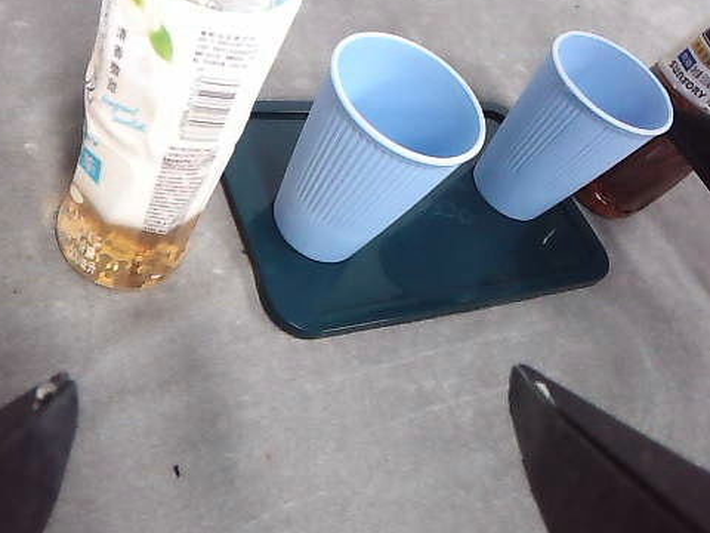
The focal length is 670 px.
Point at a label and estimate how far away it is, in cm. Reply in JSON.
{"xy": [176, 70], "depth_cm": 21.9}
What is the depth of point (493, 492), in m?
0.345
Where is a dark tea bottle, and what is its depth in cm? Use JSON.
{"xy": [709, 74], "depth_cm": 41.0}
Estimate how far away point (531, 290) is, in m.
0.431
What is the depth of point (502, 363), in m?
0.396
